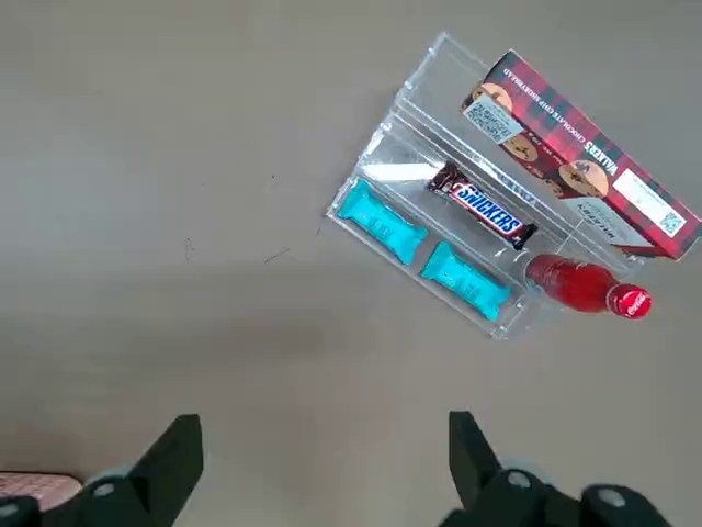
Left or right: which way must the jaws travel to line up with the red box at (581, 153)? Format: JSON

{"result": "right"}

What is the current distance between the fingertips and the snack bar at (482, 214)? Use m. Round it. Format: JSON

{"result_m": 0.41}

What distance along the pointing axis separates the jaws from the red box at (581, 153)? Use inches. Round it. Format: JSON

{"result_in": 9}

